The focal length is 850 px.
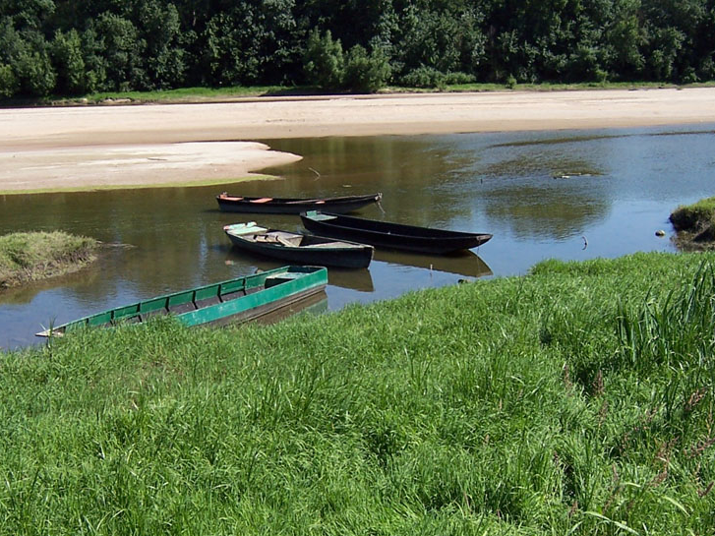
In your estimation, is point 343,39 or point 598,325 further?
point 343,39

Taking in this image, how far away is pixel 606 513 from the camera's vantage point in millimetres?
5161

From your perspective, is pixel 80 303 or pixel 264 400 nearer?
pixel 264 400

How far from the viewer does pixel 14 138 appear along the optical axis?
44378mm

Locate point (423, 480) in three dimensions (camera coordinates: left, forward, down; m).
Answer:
(-0.46, 5.99, 1.50)

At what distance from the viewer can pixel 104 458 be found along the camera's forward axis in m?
6.42

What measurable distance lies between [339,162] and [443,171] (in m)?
5.30

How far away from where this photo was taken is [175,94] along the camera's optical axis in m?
71.9

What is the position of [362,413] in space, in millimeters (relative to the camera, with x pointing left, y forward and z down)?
(-39, 7124, 1223)

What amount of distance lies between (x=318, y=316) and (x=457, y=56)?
2740 inches

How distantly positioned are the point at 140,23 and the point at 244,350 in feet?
236

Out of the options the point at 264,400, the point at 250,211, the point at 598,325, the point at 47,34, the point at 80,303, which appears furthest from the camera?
the point at 47,34

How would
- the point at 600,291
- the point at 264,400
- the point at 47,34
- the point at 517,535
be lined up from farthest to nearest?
the point at 47,34
the point at 600,291
the point at 264,400
the point at 517,535

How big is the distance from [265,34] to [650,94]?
3369 cm

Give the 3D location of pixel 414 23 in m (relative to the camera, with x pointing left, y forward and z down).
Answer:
(-5.17, 77.92, -22.32)

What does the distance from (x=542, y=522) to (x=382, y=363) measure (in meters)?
3.60

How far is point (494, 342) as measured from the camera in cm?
904

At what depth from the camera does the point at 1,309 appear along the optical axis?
17210 mm

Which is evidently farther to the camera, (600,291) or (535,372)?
(600,291)

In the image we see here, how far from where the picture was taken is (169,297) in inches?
584

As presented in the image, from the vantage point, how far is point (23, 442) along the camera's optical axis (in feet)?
22.4

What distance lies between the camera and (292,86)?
7573 cm

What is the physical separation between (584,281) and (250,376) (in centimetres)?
630
